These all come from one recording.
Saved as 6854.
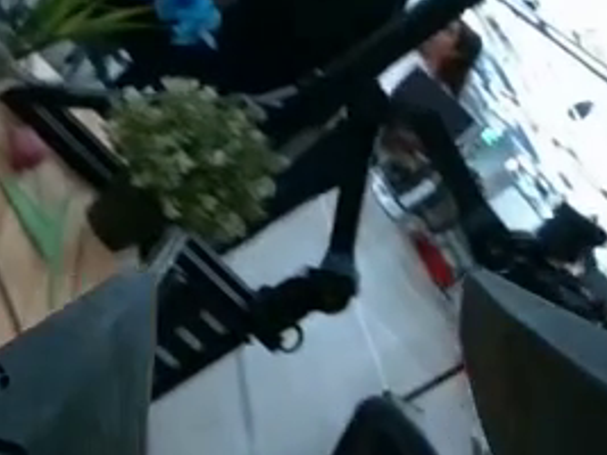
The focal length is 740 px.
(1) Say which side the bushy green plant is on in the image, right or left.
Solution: Left.
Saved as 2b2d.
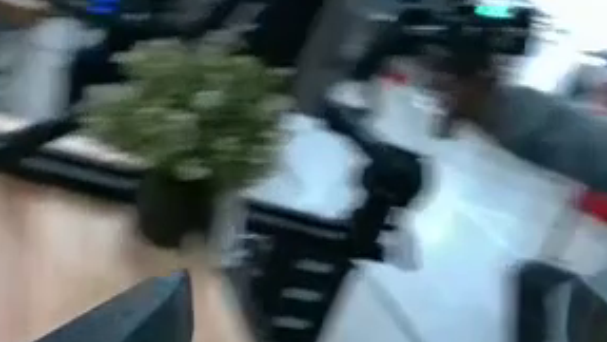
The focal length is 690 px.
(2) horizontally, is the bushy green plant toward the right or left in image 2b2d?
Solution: Left.
